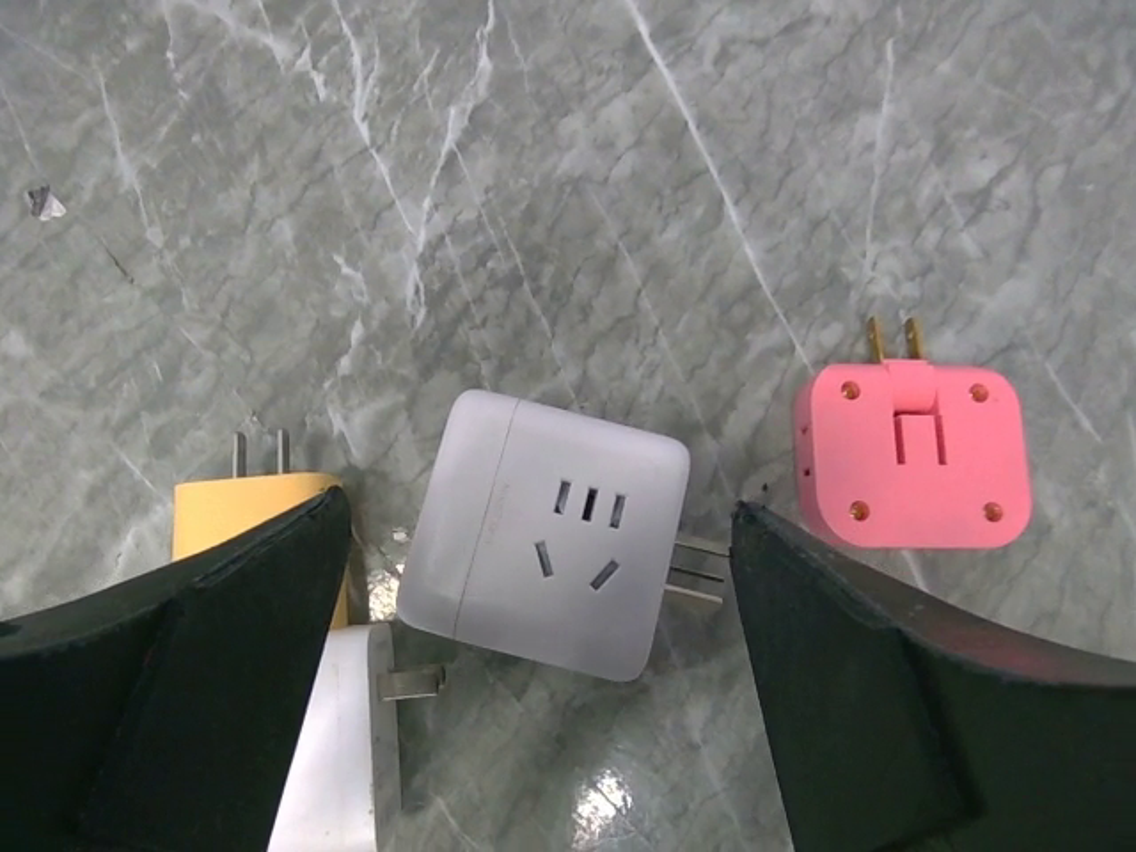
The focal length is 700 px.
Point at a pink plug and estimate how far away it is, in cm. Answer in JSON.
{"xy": [909, 442], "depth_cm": 20.4}
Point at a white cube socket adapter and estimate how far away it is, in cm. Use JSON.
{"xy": [538, 560], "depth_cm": 15.5}
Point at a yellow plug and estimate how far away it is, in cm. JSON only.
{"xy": [215, 510], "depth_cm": 18.0}
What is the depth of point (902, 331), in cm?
22.9
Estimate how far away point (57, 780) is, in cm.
6.7
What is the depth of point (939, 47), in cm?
25.3
